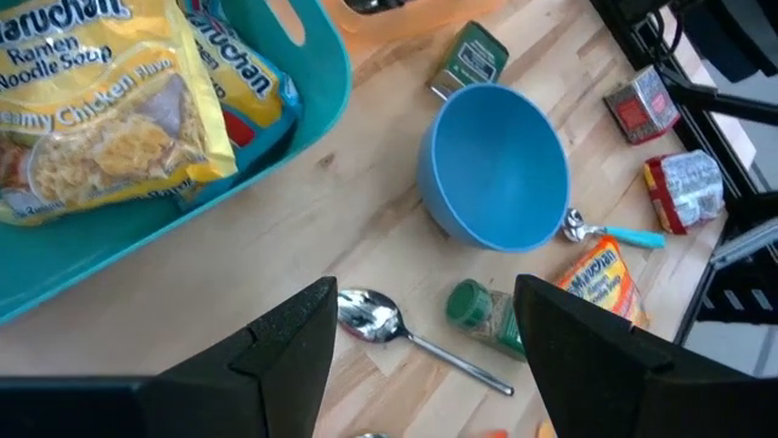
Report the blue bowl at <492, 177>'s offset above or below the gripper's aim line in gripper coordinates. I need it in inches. 1.5 down
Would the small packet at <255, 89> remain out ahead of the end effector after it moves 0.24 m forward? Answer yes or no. No
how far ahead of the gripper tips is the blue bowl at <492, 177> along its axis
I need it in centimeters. 30.1
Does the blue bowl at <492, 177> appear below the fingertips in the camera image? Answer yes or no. No
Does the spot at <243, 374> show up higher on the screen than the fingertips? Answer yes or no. No
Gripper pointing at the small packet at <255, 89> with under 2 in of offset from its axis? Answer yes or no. No
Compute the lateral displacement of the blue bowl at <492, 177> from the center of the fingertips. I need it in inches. 3.6 to the right
